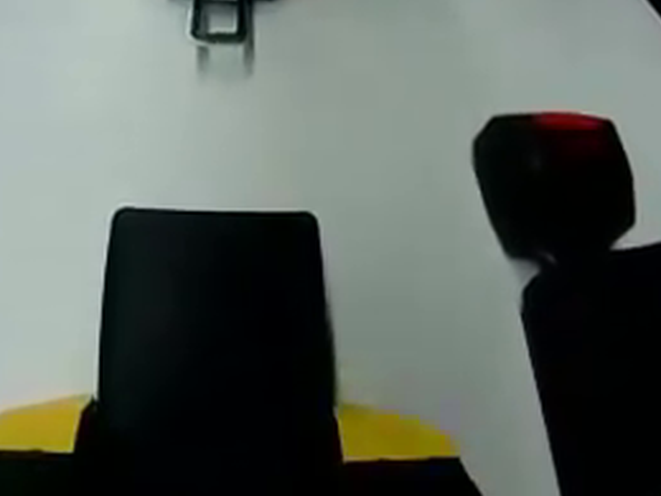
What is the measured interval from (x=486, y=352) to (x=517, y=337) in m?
0.012

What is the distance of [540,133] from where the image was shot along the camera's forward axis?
15.9 centimetres

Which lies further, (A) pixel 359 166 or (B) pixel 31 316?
(A) pixel 359 166

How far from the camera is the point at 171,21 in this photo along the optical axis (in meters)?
0.195

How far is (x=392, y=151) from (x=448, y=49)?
68 mm

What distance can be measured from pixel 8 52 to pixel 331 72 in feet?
0.419

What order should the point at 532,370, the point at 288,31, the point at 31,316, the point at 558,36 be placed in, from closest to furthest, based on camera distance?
the point at 31,316, the point at 532,370, the point at 288,31, the point at 558,36

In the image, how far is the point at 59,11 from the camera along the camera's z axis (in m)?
0.188

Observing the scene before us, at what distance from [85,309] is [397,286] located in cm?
8.9

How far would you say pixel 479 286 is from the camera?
0.540ft

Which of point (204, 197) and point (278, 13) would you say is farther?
point (278, 13)

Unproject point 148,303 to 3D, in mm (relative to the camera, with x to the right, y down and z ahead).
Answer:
(-36, 12, 106)

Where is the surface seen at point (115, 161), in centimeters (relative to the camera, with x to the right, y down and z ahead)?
(-6.7, -2.7, 15.9)

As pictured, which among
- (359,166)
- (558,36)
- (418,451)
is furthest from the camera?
(558,36)

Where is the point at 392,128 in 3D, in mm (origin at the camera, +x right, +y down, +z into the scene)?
(23, -41, 188)

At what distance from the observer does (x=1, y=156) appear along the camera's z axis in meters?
0.151

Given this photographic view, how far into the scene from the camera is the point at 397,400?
142mm

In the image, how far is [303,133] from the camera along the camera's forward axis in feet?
0.589

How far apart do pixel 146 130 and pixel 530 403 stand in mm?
149

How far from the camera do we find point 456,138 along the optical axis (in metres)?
0.193

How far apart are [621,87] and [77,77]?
249mm

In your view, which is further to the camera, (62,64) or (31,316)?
(62,64)

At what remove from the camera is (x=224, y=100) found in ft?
0.590
